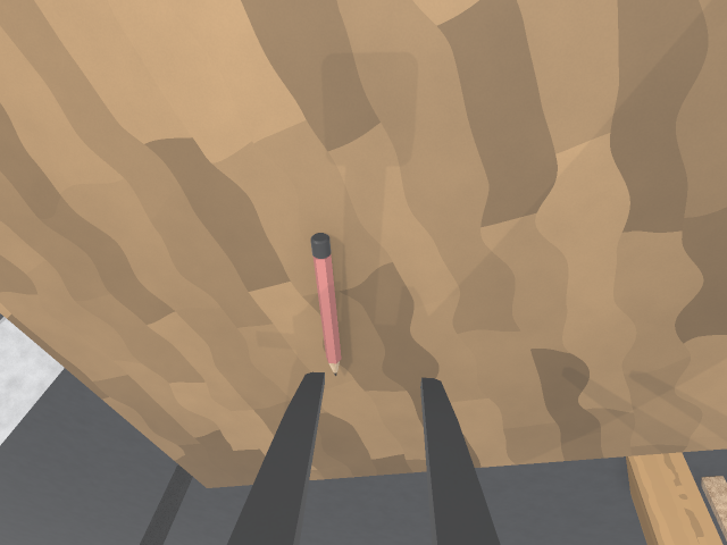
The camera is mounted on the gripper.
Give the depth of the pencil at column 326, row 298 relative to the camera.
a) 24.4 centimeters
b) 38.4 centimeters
a) 24.4 centimeters

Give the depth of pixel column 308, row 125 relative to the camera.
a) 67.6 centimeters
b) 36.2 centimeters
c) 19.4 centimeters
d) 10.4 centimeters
c) 19.4 centimeters

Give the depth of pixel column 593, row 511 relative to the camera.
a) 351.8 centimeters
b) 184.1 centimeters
b) 184.1 centimeters

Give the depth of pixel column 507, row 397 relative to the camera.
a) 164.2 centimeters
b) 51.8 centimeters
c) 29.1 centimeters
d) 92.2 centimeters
c) 29.1 centimeters

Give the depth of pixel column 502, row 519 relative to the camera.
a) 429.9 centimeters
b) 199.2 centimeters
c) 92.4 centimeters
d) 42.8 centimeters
b) 199.2 centimeters

